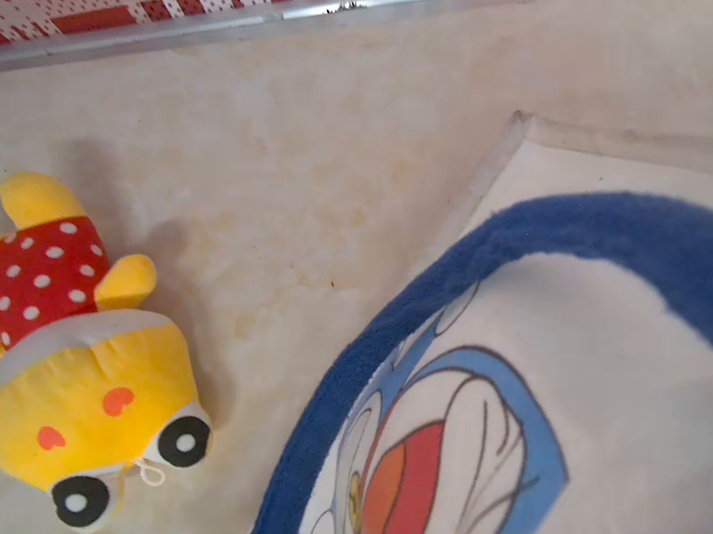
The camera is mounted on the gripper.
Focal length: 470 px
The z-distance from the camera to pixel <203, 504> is 33.9 centimetres.
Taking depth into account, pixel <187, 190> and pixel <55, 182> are 8.3 centimetres apart.
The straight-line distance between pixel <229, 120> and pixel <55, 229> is 15.0 centimetres.
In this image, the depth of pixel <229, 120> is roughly 43.3 centimetres.
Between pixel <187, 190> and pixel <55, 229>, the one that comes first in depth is pixel <55, 229>.
